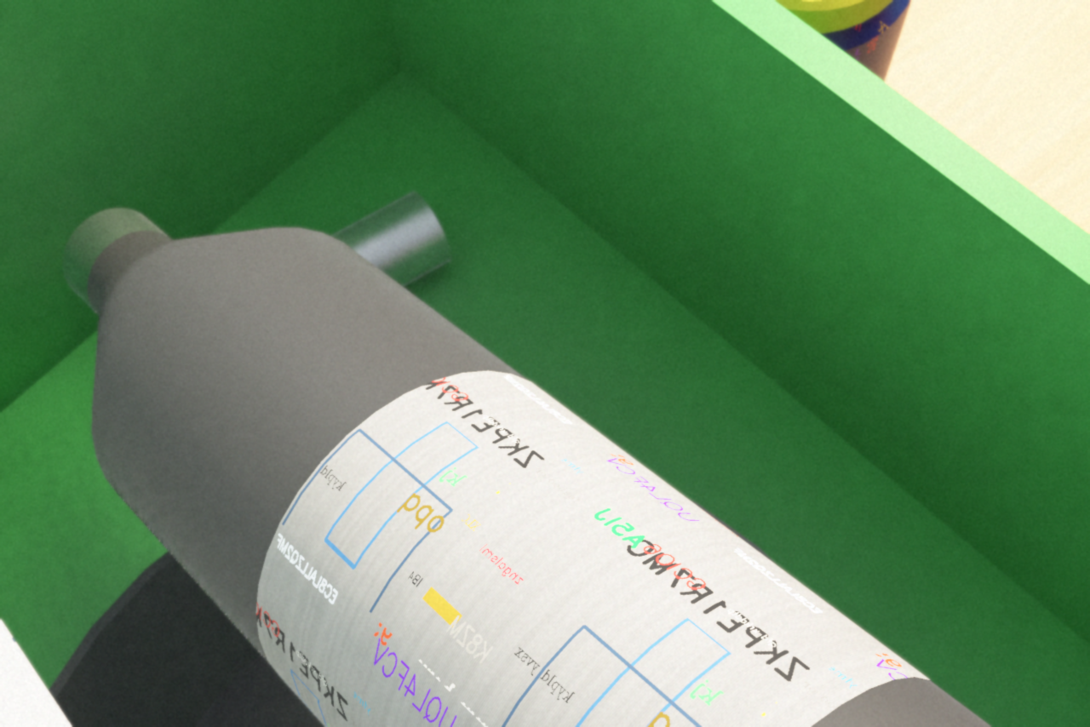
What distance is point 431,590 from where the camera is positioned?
0.285 m

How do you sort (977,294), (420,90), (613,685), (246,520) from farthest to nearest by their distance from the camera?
(420,90) → (977,294) → (246,520) → (613,685)

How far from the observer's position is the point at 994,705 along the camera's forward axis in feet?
1.523

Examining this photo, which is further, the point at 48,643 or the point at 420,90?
the point at 420,90

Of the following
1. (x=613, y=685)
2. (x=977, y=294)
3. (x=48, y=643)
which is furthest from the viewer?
(x=48, y=643)

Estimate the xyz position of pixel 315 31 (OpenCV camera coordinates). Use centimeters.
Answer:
(-7.6, -11.0, 49.9)

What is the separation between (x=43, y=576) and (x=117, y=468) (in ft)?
0.473

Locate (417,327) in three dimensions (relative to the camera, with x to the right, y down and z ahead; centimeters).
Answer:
(-2.9, -0.8, 34.3)

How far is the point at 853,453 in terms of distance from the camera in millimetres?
497

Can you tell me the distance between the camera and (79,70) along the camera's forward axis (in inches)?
16.64

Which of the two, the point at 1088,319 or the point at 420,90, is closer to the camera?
the point at 1088,319

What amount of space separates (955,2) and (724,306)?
17.2 centimetres

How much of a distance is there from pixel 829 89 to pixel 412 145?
223 millimetres

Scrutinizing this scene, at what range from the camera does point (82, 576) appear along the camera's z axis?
48.6cm

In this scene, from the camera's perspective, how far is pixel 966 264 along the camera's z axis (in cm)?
36.7

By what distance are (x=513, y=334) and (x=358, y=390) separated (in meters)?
0.199

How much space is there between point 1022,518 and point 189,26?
0.940ft

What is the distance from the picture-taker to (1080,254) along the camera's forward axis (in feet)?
1.111

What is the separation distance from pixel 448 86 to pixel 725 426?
15.7cm

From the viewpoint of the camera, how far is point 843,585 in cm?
48.0

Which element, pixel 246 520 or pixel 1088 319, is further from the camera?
pixel 1088 319

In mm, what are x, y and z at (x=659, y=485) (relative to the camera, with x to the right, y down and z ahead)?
(24, 25, 308)

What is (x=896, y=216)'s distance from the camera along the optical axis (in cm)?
37.6
